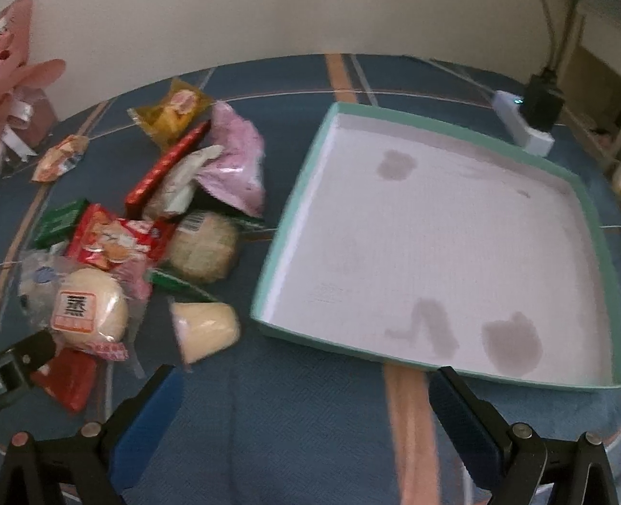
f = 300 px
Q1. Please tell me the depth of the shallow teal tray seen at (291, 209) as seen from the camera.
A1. Around 8.1 inches.

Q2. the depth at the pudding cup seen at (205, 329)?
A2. Looks like 6.2 inches.

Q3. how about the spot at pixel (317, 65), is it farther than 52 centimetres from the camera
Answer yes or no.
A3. No.

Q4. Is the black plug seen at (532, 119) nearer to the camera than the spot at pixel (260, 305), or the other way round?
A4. That's the spot at pixel (260, 305).

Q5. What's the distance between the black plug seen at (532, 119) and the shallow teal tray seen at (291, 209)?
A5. I'd say 13.1 inches.

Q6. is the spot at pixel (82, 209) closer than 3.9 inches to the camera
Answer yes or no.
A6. No.

